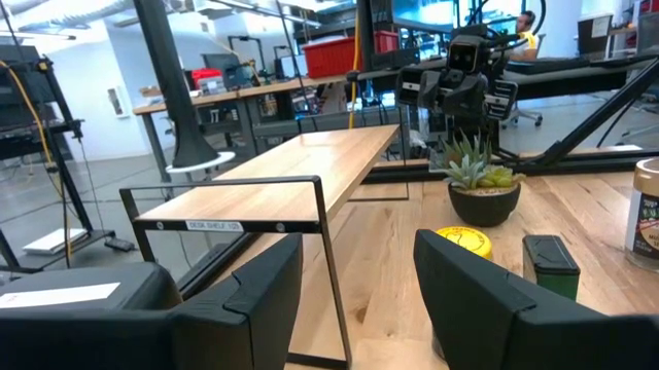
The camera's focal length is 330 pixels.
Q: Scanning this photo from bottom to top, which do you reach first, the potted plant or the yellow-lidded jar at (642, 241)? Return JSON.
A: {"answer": "the yellow-lidded jar"}
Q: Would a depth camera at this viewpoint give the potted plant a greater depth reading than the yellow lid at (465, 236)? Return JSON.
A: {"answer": "yes"}
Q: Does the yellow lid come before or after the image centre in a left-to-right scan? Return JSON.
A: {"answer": "after"}
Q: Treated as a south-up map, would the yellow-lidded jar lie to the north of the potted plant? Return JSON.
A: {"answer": "yes"}
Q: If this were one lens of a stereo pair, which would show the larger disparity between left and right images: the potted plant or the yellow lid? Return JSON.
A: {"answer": "the yellow lid"}
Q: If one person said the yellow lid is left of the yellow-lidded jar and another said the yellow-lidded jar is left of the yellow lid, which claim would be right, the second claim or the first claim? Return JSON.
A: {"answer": "the first claim"}
